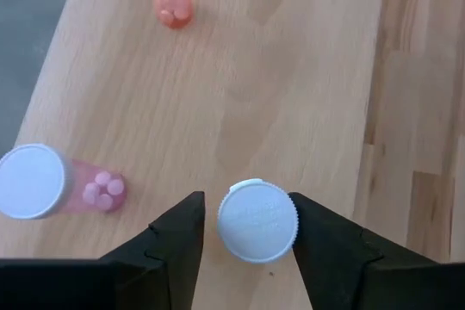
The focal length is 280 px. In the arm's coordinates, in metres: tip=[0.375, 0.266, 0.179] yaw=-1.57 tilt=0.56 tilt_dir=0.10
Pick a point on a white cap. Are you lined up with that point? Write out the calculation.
White cap: pixel (257, 211)
Where the gripper would land: (251, 205)
Error right in the image ~ 0.001 m
Error up in the image ~ -0.002 m
Image right, in the arm's axes = (cos(yaw), sin(yaw)) = (cos(-1.57), sin(-1.57)) = (0.001, -1.000)
Image up, in the arm's axes = (-sin(yaw), cos(yaw)) = (1.000, 0.001)
Move = error right * image right + error up * image up = 0.001 * (0.001, -1.000) + (-0.002) * (1.000, 0.001) = (-0.002, -0.001) m
Goal = tip + move = (0.375, 0.266) + (-0.002, -0.001) = (0.373, 0.265) m
Distance to move = sqrt((-0.002)**2 + (-0.001)**2) = 0.002 m
Lined up (within 0.02 m)? 0.002 < 0.02, so yes
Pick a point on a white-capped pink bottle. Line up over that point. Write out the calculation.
White-capped pink bottle: pixel (46, 184)
Where the gripper would land: (251, 205)
Error right in the image ~ -0.070 m
Error up in the image ~ 0.006 m
Image right, in the arm's axes = (cos(yaw), sin(yaw)) = (cos(-1.57), sin(-1.57)) = (0.001, -1.000)
Image up, in the arm's axes = (-sin(yaw), cos(yaw)) = (1.000, 0.001)
Move = error right * image right + error up * image up = -0.070 * (0.001, -1.000) + 0.006 * (1.000, 0.001) = (0.006, 0.070) m
Goal = tip + move = (0.375, 0.266) + (0.006, 0.070) = (0.381, 0.336) m
Distance to move = sqrt(0.006**2 + 0.070**2) = 0.070 m
Lined up before moving (within 0.02 m)? 0.070 >= 0.02, so no
